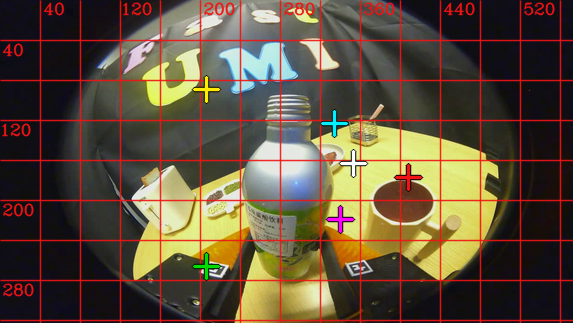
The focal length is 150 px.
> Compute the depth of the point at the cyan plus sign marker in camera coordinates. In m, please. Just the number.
0.805
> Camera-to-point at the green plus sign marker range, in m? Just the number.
0.061
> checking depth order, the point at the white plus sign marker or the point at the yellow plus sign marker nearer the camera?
point at the white plus sign marker
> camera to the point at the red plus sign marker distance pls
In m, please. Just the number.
0.274
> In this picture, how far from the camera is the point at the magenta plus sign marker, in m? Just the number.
0.242
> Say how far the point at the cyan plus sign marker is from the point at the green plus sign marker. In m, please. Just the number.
0.867
